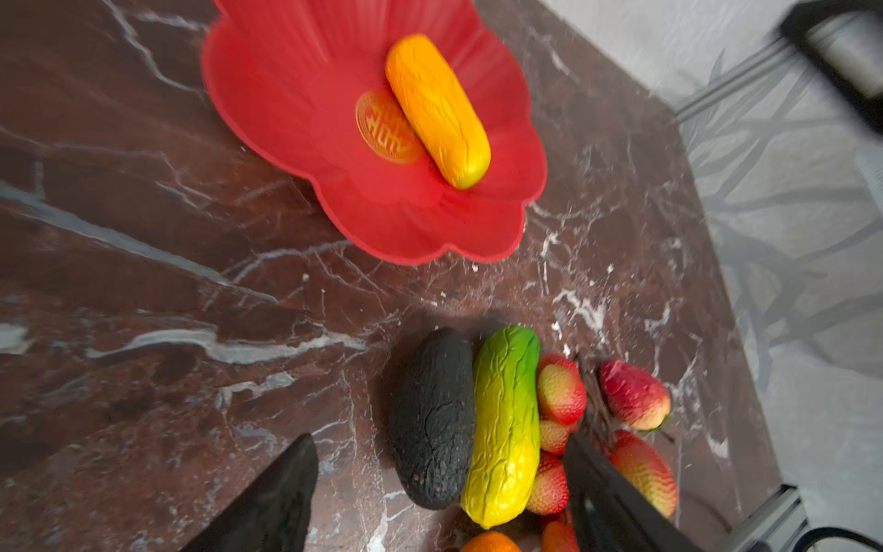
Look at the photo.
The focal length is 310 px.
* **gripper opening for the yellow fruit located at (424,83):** 0.048 m
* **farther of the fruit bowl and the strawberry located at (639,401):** The strawberry
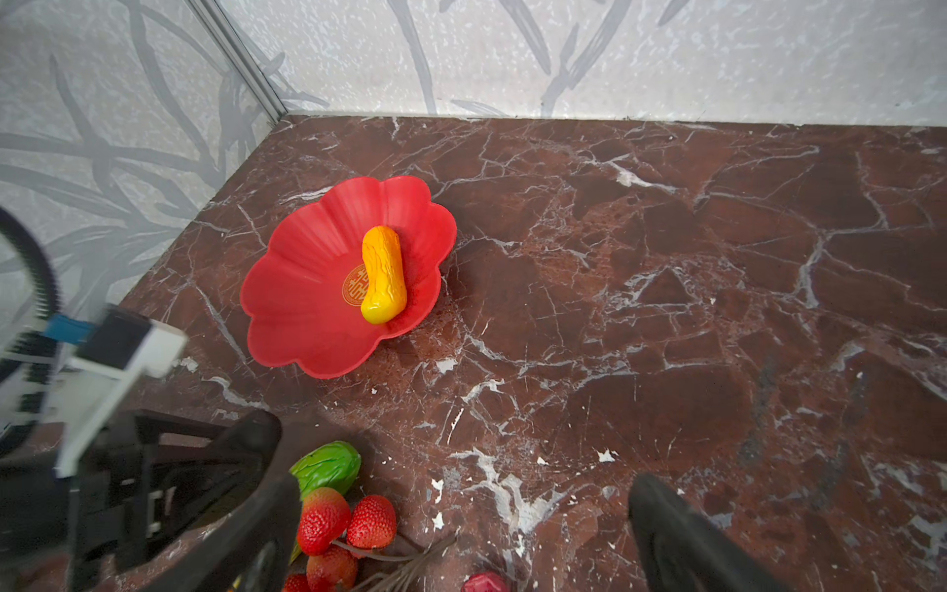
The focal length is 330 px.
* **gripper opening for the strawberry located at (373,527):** 0.033 m
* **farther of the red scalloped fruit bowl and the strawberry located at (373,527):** The red scalloped fruit bowl
